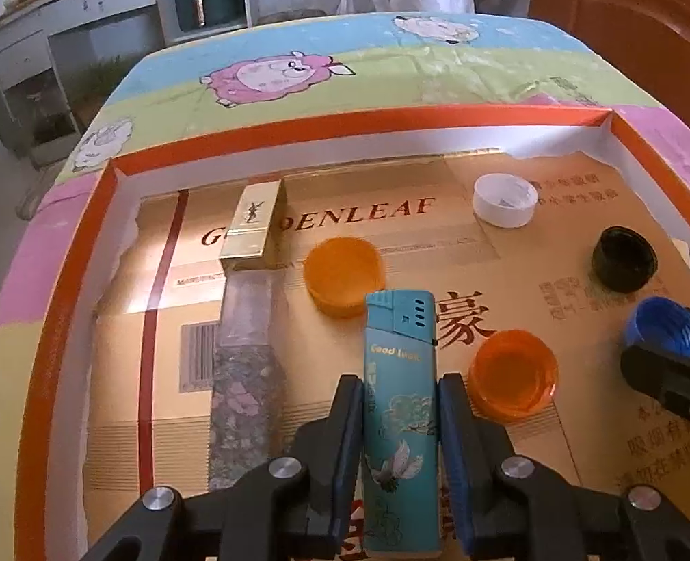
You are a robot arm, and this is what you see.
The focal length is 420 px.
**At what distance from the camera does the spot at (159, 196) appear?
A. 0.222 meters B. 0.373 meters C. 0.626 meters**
A

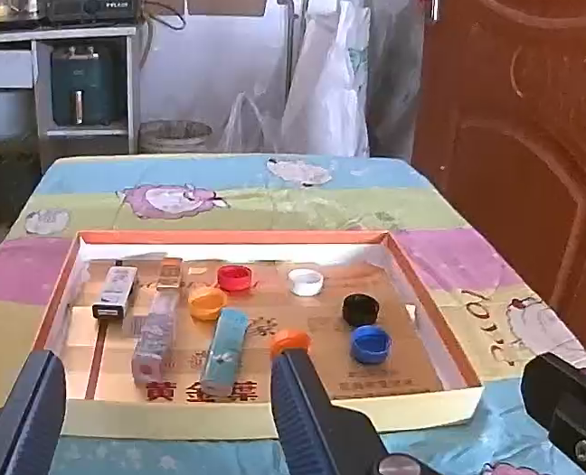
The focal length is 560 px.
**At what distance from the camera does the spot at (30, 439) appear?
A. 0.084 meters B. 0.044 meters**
A

